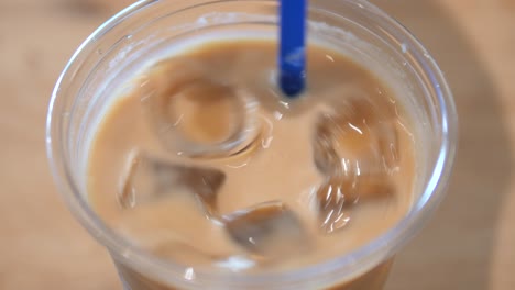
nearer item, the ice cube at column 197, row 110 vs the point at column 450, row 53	ice cube at column 197, row 110
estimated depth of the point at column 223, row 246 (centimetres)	24.1
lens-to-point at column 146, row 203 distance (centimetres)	24.8
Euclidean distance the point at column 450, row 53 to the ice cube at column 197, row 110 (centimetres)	8.1
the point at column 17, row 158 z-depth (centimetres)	29.6
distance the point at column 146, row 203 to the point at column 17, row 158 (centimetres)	6.1
